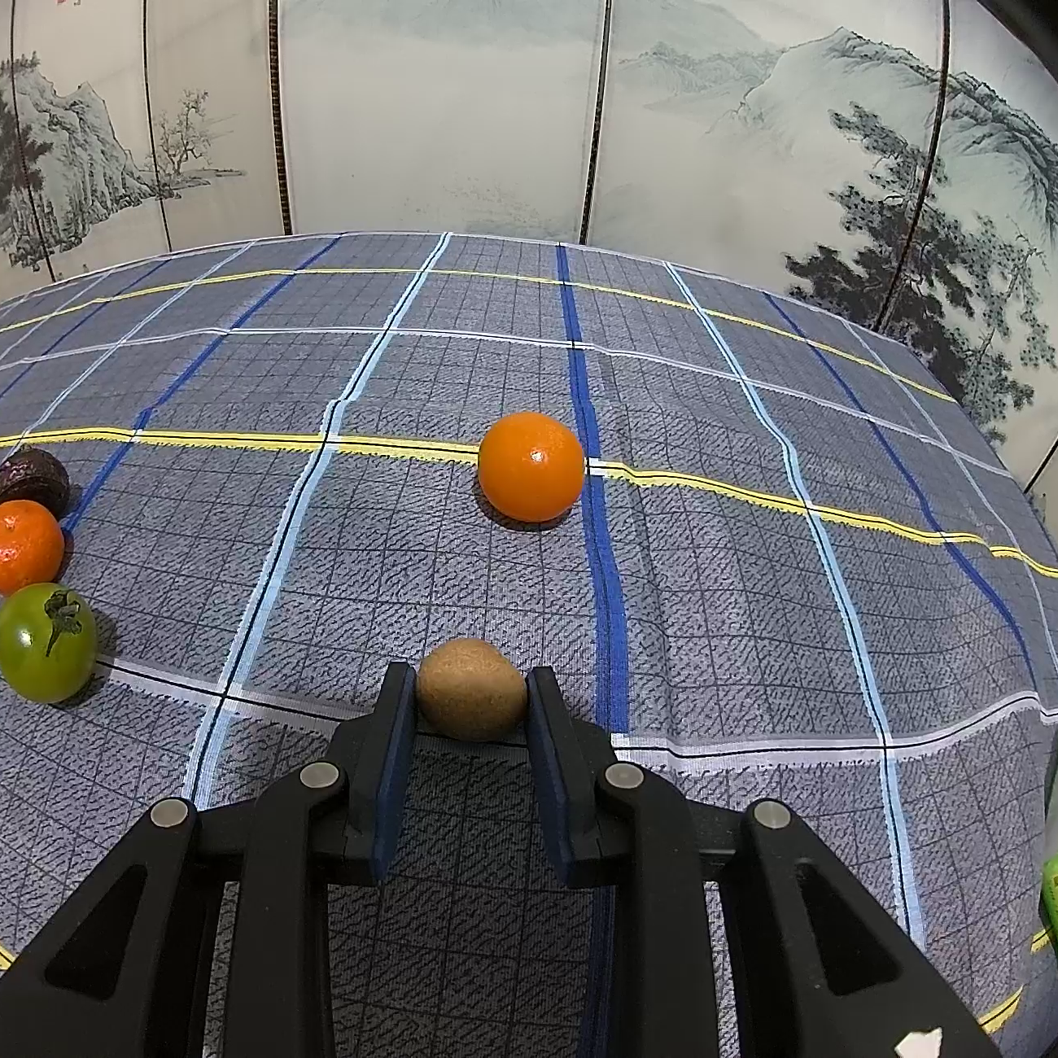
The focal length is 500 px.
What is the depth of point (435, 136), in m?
0.56
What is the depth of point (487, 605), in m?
0.14
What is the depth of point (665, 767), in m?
0.11
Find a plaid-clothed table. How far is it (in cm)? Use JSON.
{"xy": [716, 619], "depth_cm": 14.2}
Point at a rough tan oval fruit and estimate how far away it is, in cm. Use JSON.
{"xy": [469, 688], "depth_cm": 10.7}
